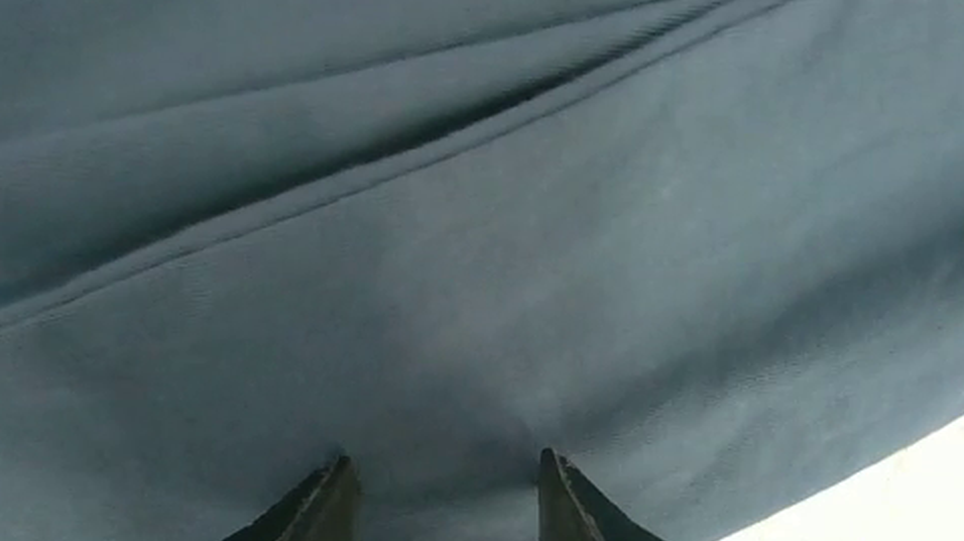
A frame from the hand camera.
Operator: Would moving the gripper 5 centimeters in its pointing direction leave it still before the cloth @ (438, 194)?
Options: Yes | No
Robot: No
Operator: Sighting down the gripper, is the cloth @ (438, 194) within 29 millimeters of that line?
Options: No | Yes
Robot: No
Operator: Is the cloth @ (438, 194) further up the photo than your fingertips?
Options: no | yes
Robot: yes
